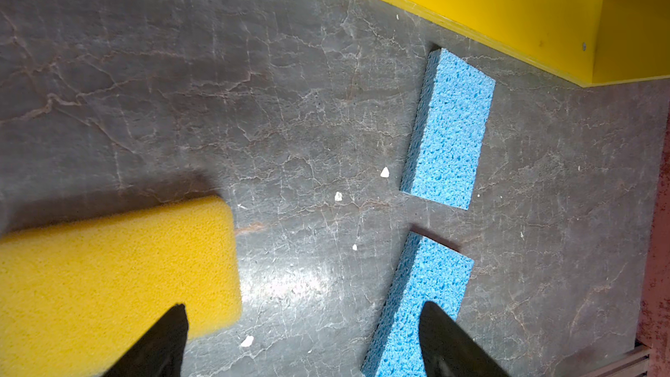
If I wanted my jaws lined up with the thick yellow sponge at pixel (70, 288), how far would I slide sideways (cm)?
Left by 10.8 centimeters.
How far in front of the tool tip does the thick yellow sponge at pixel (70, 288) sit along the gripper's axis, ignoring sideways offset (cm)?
3.3 centimeters.
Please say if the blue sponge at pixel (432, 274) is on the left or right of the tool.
Right.
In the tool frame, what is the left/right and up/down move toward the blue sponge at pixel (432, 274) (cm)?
Right by 11.6 centimeters, then down by 10.8 centimeters.
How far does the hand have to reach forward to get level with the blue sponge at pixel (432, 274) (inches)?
4.6 inches.
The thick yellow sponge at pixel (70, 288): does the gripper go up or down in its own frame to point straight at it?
Down.
